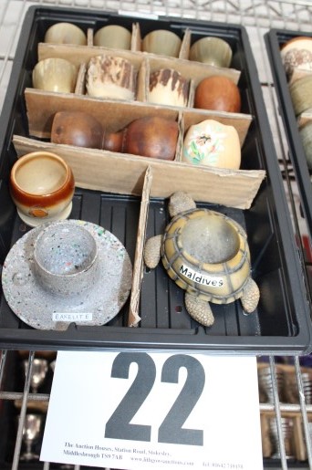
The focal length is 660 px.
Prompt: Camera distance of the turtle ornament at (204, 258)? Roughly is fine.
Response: 52 cm

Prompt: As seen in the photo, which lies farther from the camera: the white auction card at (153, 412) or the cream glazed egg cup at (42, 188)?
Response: The cream glazed egg cup

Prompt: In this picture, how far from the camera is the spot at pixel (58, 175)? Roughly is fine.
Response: 54 cm

